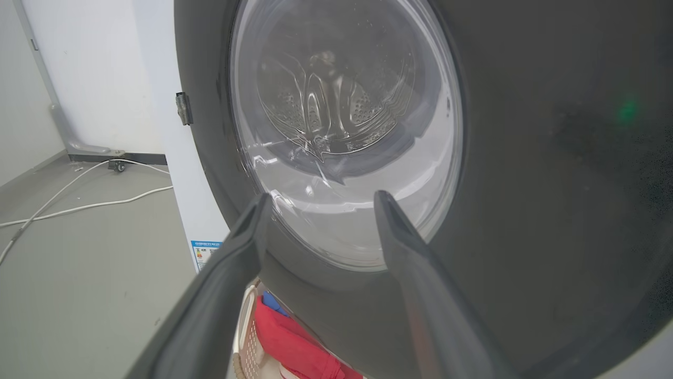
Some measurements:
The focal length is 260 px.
### How far is the surface at [159, 65] to the surface at [256, 305] in inches? No need to be exact. Digits only.
16

### The surface at [79, 279] or the surface at [266, 312], farther from camera?
surface at [79, 279]

### 30 inches — is the surface at [256, 305] closer than that to the camera? Write 1 for yes and 0 for no.
1

### Could you estimate how far the surface at [46, 248] is from the camera in inches? No need to be exact. Digits only.
27

### What depth does the camera see the surface at [159, 65] at in inches? No need to be exact. Digits only.
15

### What's the distance to the surface at [154, 55] from the camera position in inches? No need to be exact. Digits only.
14

### Distance, the surface at [79, 279] to the surface at [154, 55] in inches? No need to be exact. Digits only.
24

### The surface at [61, 127] — depth in inches? No need to be exact. Digits only.
37

